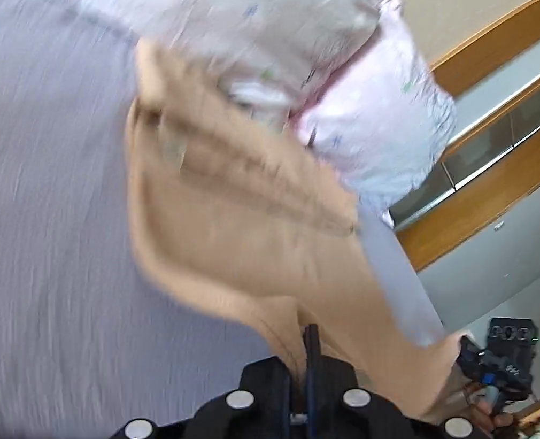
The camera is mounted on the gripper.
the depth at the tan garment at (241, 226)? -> 29.1 centimetres
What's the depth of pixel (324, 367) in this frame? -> 9.0 centimetres
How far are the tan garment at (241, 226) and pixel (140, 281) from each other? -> 13.2 centimetres
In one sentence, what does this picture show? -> It shows a robot gripper handling a tan cloth item spread on a grey-blue surface, with floral pillows behind it.
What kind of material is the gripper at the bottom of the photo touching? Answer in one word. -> Fabric
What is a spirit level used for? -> A spirit level is used to check whether a surface is perfectly horizontal or vertical.
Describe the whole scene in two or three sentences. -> A tan piece of fabric, partly folded over at its far end, lies on a grey-blue surface that looks like a bed. Behind it are pale pillows with a floral pattern, and wooden rails run along the right side. Dark gripper parts with round metal fasteners show along the bottom edge, and another dark mechanical part is at the lower right.
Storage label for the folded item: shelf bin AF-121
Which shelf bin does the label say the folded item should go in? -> The folded item should go in shelf bin AF-121.
